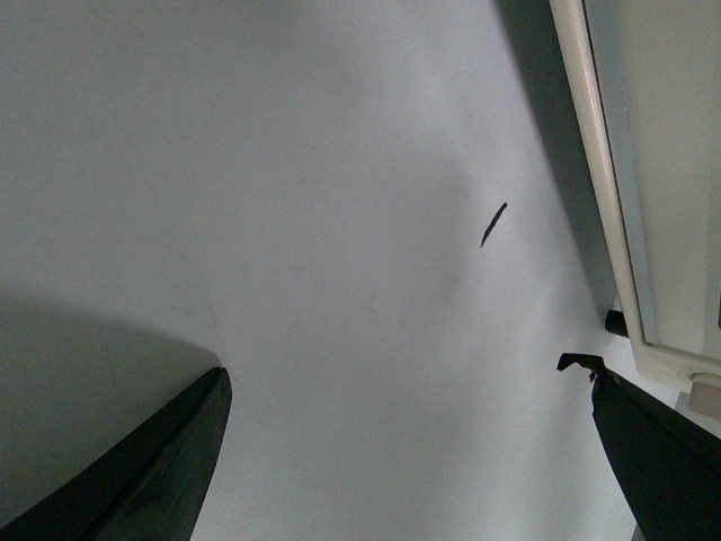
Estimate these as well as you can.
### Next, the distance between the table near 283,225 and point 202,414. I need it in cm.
4.3 centimetres.

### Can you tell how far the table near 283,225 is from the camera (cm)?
10.2 centimetres.

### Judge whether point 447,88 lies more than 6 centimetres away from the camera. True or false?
True.

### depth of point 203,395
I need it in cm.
8.5 centimetres.

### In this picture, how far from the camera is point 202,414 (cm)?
8.3 centimetres.

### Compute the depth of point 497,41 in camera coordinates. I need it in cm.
14.5 centimetres.

